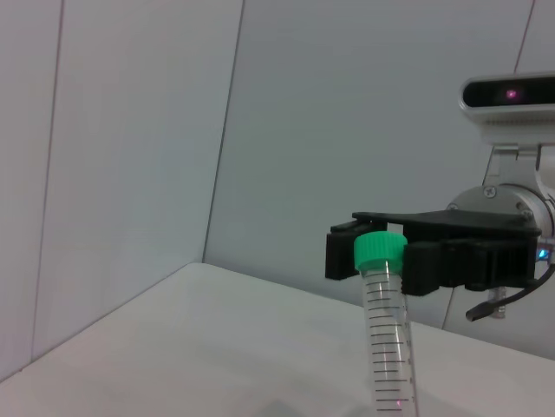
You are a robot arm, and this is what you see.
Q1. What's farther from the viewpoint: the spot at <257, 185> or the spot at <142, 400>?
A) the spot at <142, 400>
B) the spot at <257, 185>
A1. B

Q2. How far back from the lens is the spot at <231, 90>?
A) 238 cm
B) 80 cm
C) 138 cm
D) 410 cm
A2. B

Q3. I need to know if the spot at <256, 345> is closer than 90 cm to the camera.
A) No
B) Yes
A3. B

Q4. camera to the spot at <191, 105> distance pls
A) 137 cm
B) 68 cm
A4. B

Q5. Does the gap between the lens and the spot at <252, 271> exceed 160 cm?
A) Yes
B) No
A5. B

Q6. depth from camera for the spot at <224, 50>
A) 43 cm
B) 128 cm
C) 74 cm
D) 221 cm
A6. C

